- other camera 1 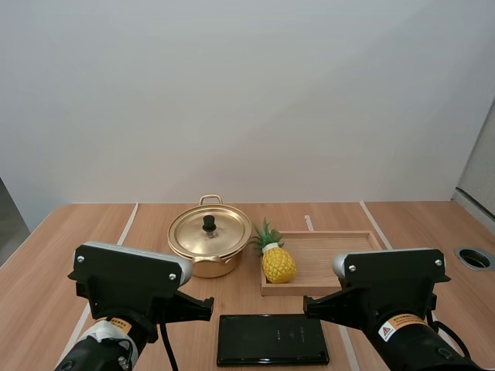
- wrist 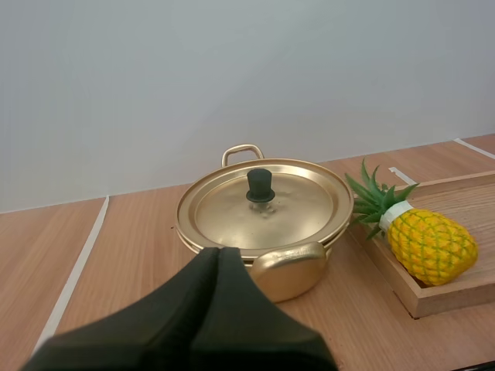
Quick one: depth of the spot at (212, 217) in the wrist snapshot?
283 millimetres
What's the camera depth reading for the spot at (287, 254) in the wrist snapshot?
196 millimetres
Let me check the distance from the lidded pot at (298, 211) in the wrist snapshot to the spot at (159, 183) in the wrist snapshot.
291 millimetres
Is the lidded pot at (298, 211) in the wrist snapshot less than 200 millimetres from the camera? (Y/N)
N
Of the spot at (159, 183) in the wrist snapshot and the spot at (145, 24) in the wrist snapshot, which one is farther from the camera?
the spot at (159, 183) in the wrist snapshot
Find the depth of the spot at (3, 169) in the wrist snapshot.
434 millimetres
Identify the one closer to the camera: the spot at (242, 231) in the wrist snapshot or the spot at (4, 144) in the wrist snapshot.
the spot at (242, 231) in the wrist snapshot
